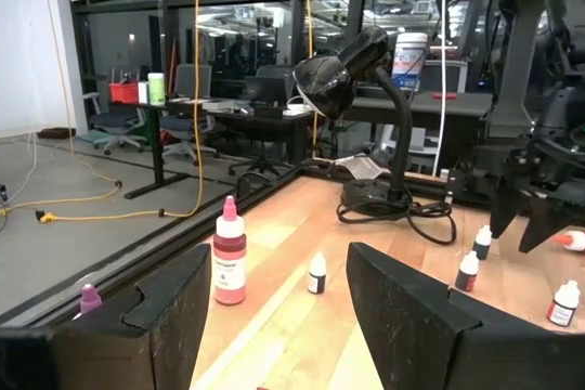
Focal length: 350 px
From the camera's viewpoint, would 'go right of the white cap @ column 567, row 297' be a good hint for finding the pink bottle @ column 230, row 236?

no

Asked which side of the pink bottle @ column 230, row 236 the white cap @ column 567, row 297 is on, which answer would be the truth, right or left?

right

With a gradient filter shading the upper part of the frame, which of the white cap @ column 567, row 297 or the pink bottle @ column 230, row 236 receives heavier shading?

the pink bottle

